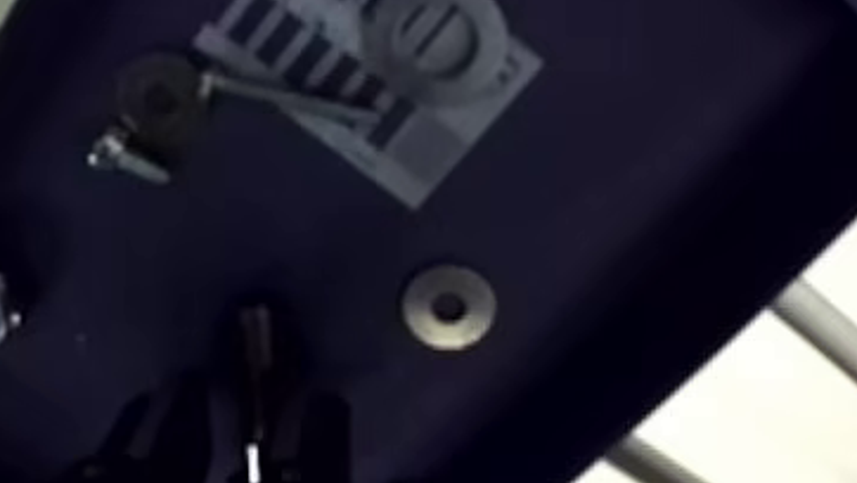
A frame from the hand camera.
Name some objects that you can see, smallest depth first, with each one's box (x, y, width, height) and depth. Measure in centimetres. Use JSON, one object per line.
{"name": "silver bolt", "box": [199, 71, 180, 54], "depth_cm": 15.0}
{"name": "metal washer", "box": [116, 52, 92, 111], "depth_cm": 15.6}
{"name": "silver bolt", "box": [88, 125, 82, 60], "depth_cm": 15.6}
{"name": "metal washer", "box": [402, 265, 95, 85], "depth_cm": 17.5}

